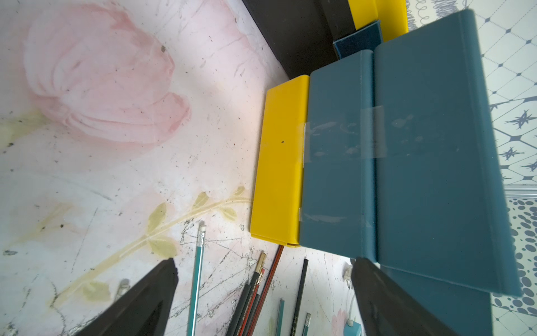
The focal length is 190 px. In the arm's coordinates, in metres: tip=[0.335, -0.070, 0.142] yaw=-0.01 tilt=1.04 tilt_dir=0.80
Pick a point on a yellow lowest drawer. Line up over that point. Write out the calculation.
Yellow lowest drawer: pixel (275, 225)
Spot straight below the gripper: (161, 241)
Offset right in the image: about 0.104 m
Offset up in the image: about 0.008 m
Image right, in the arm's axes = (cos(yaw), sin(yaw)) = (cos(-0.01), sin(-0.01)) = (1.000, -0.010)
Image up, in the arm's axes = (-sin(yaw), cos(yaw)) = (0.010, 1.000)
Move = offset right * image right + offset up * image up = 0.104 * (1.000, -0.010) + 0.008 * (0.010, 1.000) = (0.104, 0.007) m
Goal = tip + move = (0.335, -0.070) + (0.104, 0.007) = (0.439, -0.063) m
Length of the move = sqrt(0.104^2 + 0.007^2) = 0.104 m
Lined up already (within 0.02 m)? 0.104 >= 0.02, so no
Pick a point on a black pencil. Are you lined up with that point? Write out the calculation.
Black pencil: pixel (304, 266)
Spot straight below the gripper: (161, 241)
Offset right in the image: about 0.267 m
Offset up in the image: about -0.076 m
Image right, in the arm's axes = (cos(yaw), sin(yaw)) = (cos(-0.01), sin(-0.01)) = (1.000, -0.010)
Image up, in the arm's axes = (-sin(yaw), cos(yaw)) = (0.010, 1.000)
Move = offset right * image right + offset up * image up = 0.267 * (1.000, -0.010) + (-0.076) * (0.010, 1.000) = (0.266, -0.079) m
Goal = tip + move = (0.335, -0.070) + (0.266, -0.079) = (0.601, -0.149) m
Length of the move = sqrt(0.266^2 + (-0.079)^2) = 0.277 m
Lined up (within 0.02 m)? 0.277 >= 0.02, so no
